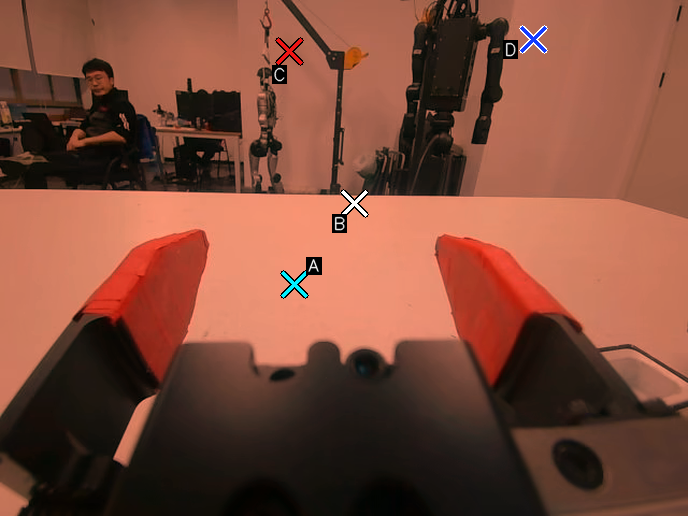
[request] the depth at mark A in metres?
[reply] ~0.31 meters.
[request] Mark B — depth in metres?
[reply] ~0.66 meters.
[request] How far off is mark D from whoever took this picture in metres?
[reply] ~2.10 meters.
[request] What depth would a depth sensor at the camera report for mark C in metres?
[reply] ~2.36 meters.
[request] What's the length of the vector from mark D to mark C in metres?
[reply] ~1.66 meters.
